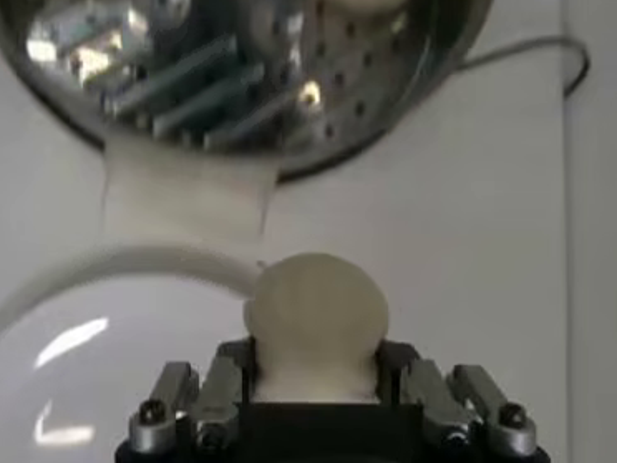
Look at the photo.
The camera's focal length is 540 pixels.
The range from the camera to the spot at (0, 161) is 429 millimetres.
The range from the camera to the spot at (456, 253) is 509 millimetres.
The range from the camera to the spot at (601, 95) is 517 millimetres.
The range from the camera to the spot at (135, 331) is 432 millimetres.
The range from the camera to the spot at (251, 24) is 337 millimetres.
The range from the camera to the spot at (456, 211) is 514 millimetres.
